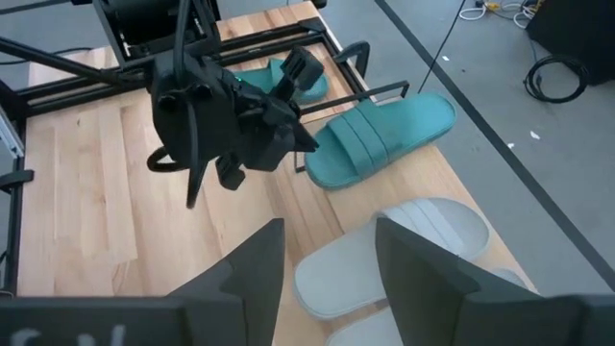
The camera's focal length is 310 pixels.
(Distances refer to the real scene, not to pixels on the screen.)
Query: What is the Euclidean distance between the spot at pixel (528,310) and the spot at pixel (386,165)?
Result: ~17.0 inches
Query: In this image, which is closer: the spot at pixel (471,89) or the spot at pixel (344,165)?
Result: the spot at pixel (344,165)
Query: From where this photo was taken, how far away is the spot at pixel (502,164)?
Result: ~63.0 inches
Query: Report the depth value at the spot at pixel (386,165).
Result: ~18.4 inches
Query: Please report the distance between the lens and the spot at pixel (586,70).
Result: ~66.4 inches
